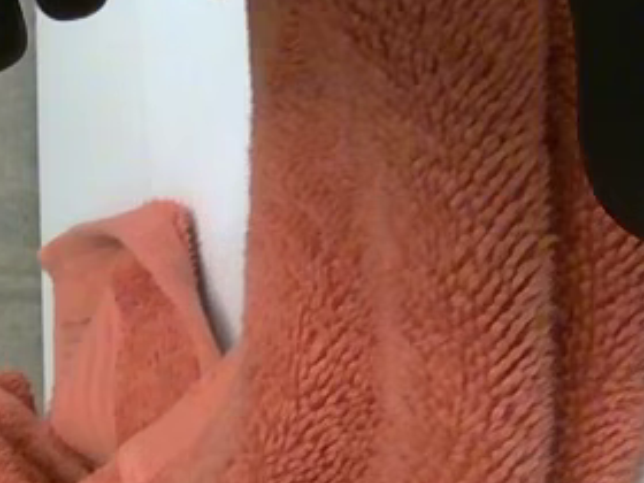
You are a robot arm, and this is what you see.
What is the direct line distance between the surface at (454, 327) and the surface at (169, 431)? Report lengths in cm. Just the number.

11.0

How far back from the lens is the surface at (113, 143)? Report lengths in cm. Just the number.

37.3

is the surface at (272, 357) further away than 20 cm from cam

no

